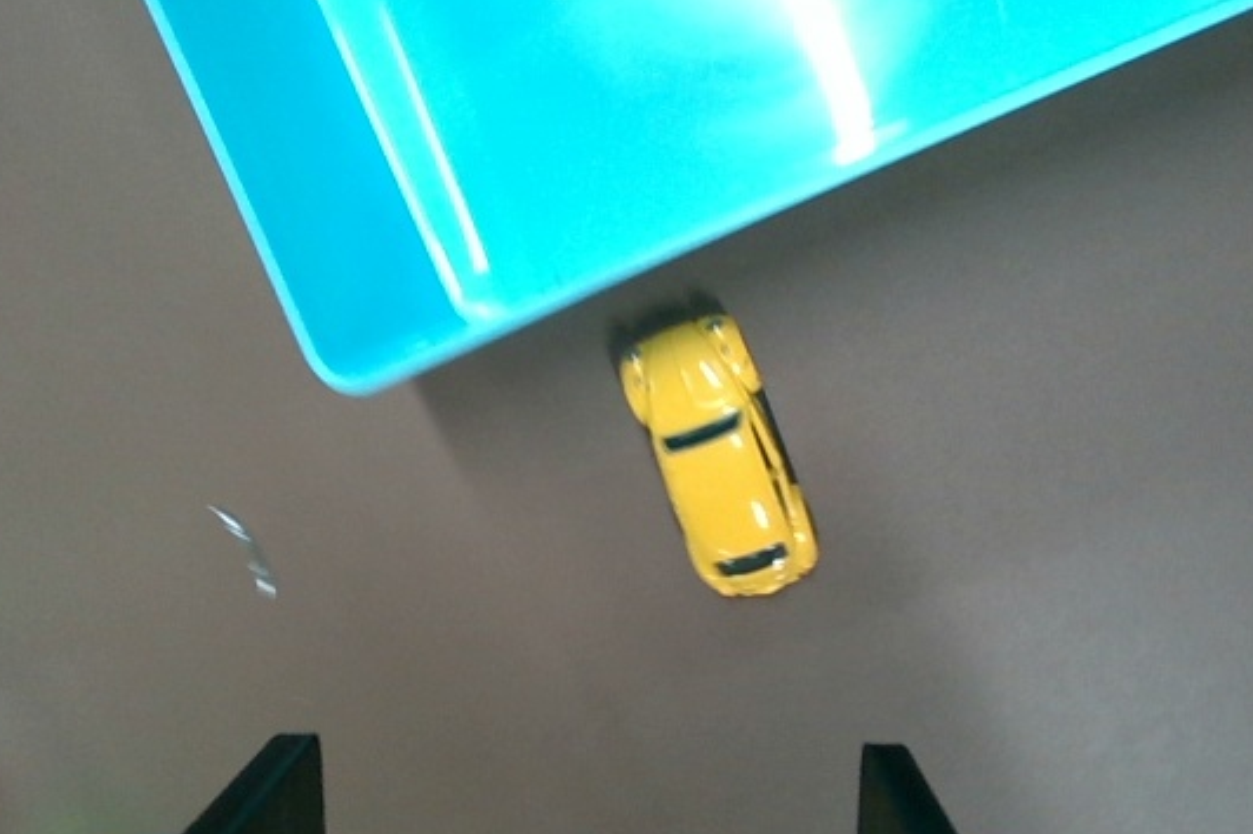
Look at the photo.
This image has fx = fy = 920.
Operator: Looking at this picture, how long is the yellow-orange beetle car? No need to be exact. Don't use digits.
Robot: Ten centimetres.
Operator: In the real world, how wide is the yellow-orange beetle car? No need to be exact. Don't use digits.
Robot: Four centimetres.
